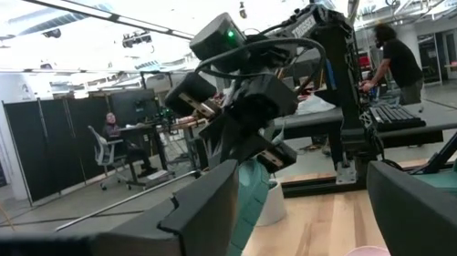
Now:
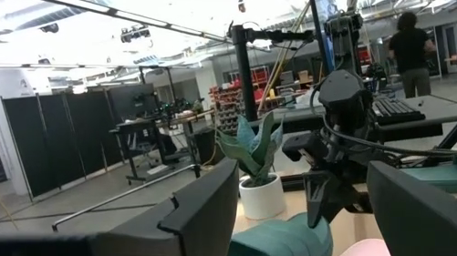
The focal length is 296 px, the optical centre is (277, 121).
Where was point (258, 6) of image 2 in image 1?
[259, 13]
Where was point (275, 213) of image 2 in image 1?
[276, 220]
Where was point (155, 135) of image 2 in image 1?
[156, 140]
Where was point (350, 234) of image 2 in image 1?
[351, 240]
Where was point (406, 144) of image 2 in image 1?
[406, 151]
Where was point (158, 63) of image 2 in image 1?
[159, 68]
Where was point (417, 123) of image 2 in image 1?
[417, 130]
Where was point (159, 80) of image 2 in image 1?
[160, 85]
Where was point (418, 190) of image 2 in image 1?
on the gripper
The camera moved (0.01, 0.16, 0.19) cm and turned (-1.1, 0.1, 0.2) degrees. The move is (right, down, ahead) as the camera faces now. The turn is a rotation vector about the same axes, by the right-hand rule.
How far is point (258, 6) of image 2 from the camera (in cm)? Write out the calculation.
In image 1: (259, 13)
Lens distortion: small
With the camera's turn undone = (259, 13) rotated by (1.1, -0.1, -0.2) degrees = (258, 7)
Disparity in y = 7 - 6 = 1 px, too small to triangulate
Depth by eye ≈ 486.7 cm
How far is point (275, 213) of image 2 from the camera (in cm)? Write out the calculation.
In image 1: (276, 220)
Lens distortion: small
With the camera's turn undone = (276, 220) rotated by (1.1, -0.1, -0.2) degrees = (276, 214)
Disparity in x = 276 - 275 = 1 px, too small to triangulate
Depth by eye ≈ 66.2 cm
